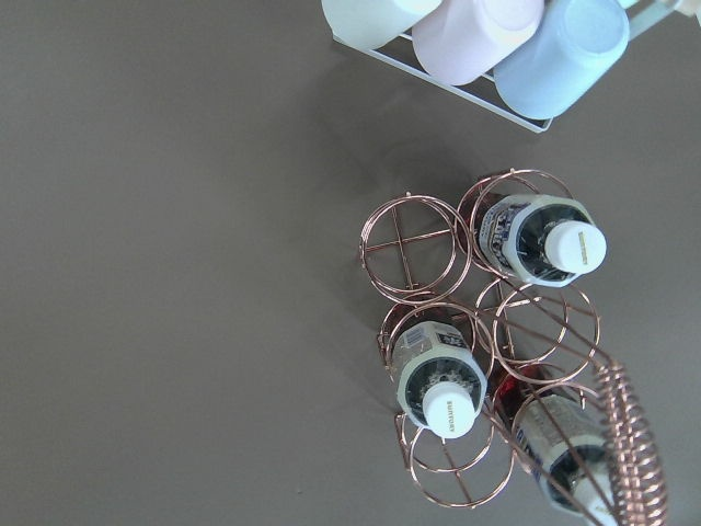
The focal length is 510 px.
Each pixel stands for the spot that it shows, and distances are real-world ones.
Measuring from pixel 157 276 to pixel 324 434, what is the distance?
0.237m

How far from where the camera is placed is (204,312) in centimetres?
51.8

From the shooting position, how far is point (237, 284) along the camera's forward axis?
51.7 centimetres

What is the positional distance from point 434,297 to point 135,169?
0.324 m

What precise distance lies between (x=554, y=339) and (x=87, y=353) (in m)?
0.482

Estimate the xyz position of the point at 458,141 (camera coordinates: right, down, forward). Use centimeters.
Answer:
(10.8, -12.5, 51.2)

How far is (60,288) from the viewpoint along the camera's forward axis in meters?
0.510

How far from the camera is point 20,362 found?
51.5 cm

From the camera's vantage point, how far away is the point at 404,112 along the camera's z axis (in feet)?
1.664

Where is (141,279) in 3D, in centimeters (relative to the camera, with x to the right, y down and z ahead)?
(-21.1, 1.4, 51.3)

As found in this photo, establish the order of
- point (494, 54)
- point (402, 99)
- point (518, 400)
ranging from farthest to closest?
1. point (402, 99)
2. point (518, 400)
3. point (494, 54)

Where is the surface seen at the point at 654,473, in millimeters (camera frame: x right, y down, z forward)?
(185, 127, 308)

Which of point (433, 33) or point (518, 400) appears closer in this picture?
point (433, 33)

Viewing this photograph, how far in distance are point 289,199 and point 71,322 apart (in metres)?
0.253

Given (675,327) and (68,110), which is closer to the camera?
(68,110)

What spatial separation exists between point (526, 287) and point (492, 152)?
0.466ft

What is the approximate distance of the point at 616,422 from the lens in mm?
324

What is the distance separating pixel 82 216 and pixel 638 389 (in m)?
0.601

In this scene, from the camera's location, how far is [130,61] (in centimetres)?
49.4

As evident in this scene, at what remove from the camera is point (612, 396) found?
0.331m

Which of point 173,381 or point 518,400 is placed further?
point 173,381

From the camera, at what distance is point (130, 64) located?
19.45 inches

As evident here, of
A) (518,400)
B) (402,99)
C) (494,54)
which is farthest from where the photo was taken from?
(402,99)
